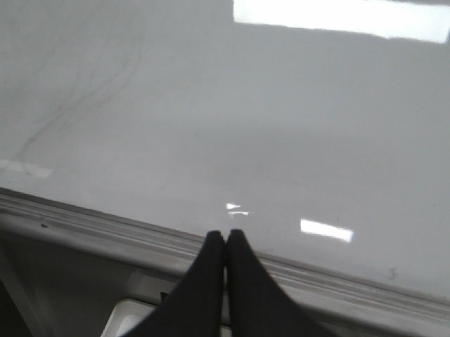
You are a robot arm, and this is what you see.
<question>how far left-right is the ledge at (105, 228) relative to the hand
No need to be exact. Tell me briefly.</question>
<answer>About 6 cm left.</answer>
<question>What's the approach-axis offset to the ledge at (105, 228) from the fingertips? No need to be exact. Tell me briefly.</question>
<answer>Looks like 5 cm.</answer>
